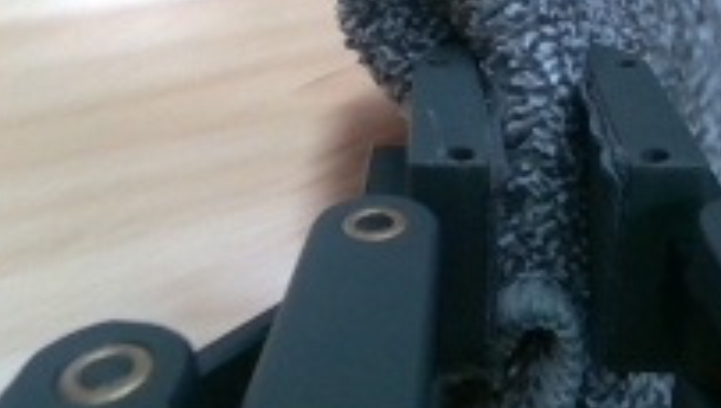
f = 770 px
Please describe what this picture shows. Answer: A dark robotic gripper holds a fuzzy, mottled grey textile item between its jaws above a light wood-grained surface.
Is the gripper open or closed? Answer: Partly closed, around an item
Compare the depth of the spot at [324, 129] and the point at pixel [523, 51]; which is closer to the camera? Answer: The point at pixel [523, 51] is nearer.
